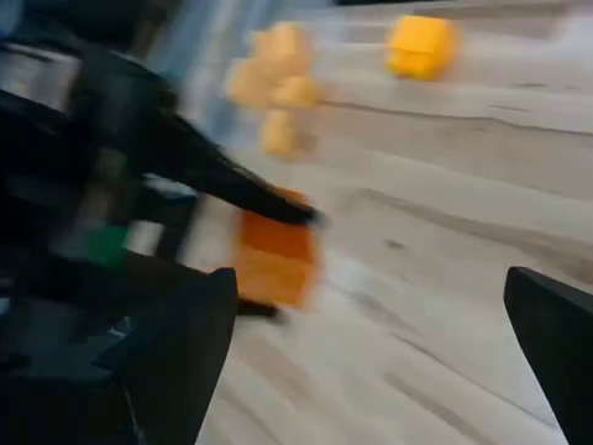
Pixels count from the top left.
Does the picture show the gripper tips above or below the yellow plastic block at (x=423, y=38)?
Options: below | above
below
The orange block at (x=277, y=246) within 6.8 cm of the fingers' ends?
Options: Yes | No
Yes
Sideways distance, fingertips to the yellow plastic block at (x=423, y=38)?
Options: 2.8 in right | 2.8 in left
2.8 in right
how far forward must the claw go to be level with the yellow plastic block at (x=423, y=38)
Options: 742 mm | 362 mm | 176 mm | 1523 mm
362 mm
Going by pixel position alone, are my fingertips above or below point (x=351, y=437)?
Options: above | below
above
